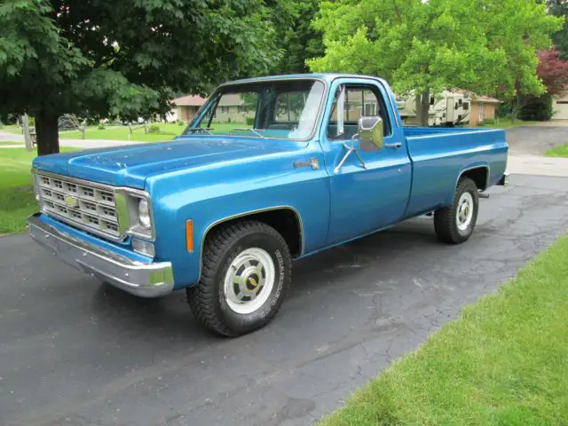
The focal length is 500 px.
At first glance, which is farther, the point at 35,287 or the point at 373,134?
the point at 35,287

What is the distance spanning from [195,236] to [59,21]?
7200 mm

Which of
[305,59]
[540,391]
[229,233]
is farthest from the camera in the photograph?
[305,59]

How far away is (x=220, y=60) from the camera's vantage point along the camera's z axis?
959 centimetres

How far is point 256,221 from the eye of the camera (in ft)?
12.7

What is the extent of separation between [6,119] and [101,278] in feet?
23.8

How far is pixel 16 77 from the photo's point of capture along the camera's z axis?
7.44 metres

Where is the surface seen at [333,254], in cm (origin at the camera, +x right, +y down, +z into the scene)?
(60, 51, 609)

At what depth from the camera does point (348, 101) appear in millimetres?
4766

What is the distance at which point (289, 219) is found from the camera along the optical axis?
4.19 m

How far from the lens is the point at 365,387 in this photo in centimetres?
312

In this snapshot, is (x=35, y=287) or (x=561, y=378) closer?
(x=561, y=378)

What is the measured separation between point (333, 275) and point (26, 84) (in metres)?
5.45

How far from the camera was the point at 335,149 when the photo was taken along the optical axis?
171 inches

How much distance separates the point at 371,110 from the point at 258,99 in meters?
1.16

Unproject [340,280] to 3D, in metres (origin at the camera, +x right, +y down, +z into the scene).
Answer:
(0.59, 0.70, 5.16)

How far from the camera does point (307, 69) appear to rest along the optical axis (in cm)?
2645

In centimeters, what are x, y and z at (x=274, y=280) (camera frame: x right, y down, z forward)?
(-8, 55, 402)

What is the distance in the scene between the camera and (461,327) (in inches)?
152

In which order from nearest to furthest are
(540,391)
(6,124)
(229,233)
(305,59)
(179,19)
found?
(540,391)
(229,233)
(179,19)
(6,124)
(305,59)

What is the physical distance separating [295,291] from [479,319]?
1694mm

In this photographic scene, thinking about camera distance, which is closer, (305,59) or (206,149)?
(206,149)

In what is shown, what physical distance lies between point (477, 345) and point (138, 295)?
2.41 m
